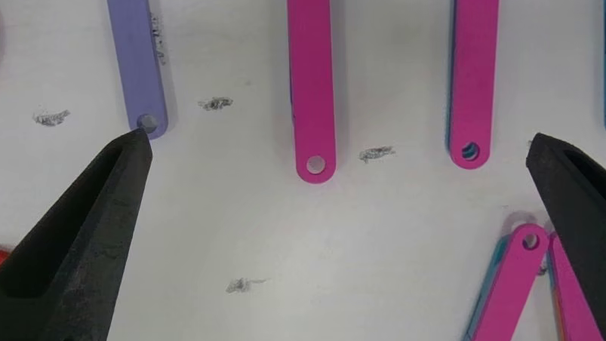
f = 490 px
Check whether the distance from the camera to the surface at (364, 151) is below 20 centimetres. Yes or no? no
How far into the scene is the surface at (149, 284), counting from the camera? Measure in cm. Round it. 26
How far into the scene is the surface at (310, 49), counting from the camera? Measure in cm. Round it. 23
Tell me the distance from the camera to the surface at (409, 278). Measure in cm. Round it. 27
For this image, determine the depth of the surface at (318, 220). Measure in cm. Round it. 26
